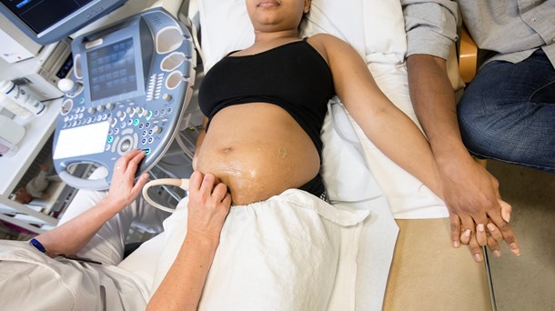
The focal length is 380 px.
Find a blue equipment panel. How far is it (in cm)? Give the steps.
Pixel: (125, 94)
Edges: (68, 183), (172, 17)
Apparent span = sqrt((172 - 68)^2 + (183 - 17)^2) = 196 px
Physical span ≈ 50.6 cm
Depth = focal length * physical span / apparent span = 380 * 50.6 / 196 = 98.1 cm
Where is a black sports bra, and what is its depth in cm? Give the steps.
Pixel: (273, 84)
Edges: (202, 82), (333, 87)
Apparent span = sqrt((333 - 202)^2 + (87 - 82)^2) = 131 px
Physical span ≈ 30.0 cm
Depth = focal length * physical span / apparent span = 380 * 30.0 / 131 = 87.0 cm
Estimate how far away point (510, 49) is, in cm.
86.5
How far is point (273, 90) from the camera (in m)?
0.846
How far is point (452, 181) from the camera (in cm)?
70.8
